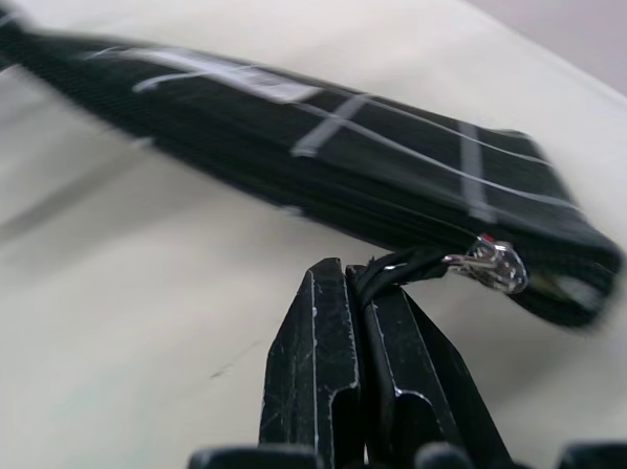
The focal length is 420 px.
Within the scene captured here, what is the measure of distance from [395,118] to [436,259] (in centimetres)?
7.2

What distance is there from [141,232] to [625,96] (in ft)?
0.79

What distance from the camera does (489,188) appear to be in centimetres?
11.7

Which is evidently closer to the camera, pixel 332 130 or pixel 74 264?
pixel 332 130

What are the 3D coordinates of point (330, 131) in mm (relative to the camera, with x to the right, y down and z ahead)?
(5, -32, 126)

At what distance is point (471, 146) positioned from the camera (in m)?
0.14

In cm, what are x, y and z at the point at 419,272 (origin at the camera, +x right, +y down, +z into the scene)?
(2.2, 0.8, 8.7)

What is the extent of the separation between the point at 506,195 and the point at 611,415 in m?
0.07

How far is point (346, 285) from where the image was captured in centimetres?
7.8

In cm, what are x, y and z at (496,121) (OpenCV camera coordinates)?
(8.8, -5.5, 19.8)

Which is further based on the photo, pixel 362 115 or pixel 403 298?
pixel 362 115

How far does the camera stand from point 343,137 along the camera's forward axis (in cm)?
12.5

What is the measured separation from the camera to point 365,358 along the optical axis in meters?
0.07

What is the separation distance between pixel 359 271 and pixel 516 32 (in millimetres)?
226

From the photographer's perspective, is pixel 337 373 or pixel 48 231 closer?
pixel 337 373

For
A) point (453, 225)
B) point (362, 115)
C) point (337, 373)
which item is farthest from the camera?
point (362, 115)

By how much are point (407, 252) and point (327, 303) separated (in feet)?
0.09

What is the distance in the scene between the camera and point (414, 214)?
0.335ft

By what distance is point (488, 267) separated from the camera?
0.283 feet

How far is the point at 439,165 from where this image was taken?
0.405ft

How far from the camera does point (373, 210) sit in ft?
0.35

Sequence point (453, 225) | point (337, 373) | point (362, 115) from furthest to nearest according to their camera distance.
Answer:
point (362, 115), point (453, 225), point (337, 373)
